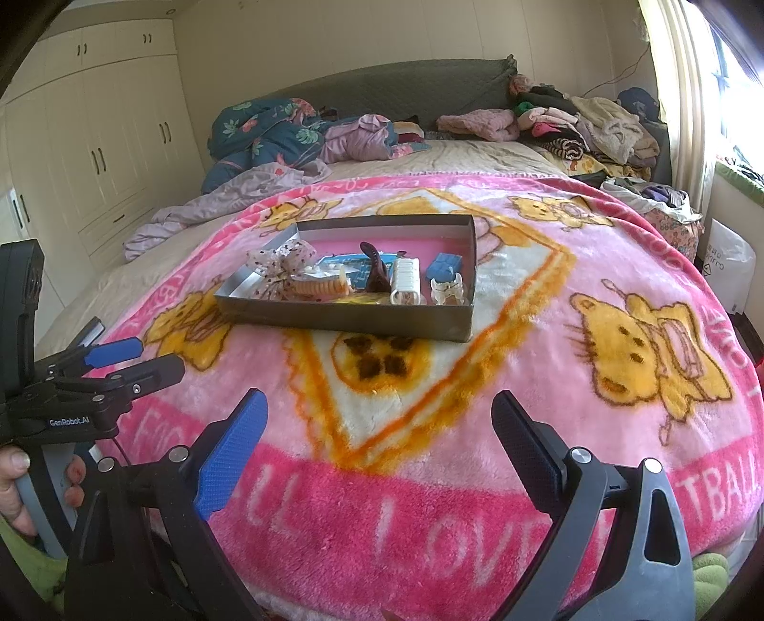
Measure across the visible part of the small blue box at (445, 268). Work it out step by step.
Real size ~ 3.5 cm
Edge pixels: (428, 266), (460, 270)
Apparent size = sqrt((460 - 428)**2 + (270 - 266)**2) = 32 px
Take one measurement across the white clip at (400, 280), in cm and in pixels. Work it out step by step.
Real size ~ 2.8 cm
Edge pixels: (390, 280), (419, 281)
Apparent size = sqrt((419 - 390)**2 + (281 - 280)**2) = 29 px
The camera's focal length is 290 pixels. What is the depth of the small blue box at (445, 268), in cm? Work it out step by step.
Depth = focal length * real size / apparent size = 290 * 3.5 / 32 = 31.7 cm
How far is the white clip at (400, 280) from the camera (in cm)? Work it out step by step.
Depth = focal length * real size / apparent size = 290 * 2.8 / 29 = 28.0 cm
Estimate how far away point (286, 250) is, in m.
0.348
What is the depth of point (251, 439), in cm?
9.6
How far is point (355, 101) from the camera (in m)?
1.718
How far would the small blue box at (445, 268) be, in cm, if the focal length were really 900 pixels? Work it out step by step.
Depth = focal length * real size / apparent size = 900 * 3.5 / 32 = 98.4 cm
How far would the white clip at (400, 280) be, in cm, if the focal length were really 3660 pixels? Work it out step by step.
Depth = focal length * real size / apparent size = 3660 * 2.8 / 29 = 353.4 cm
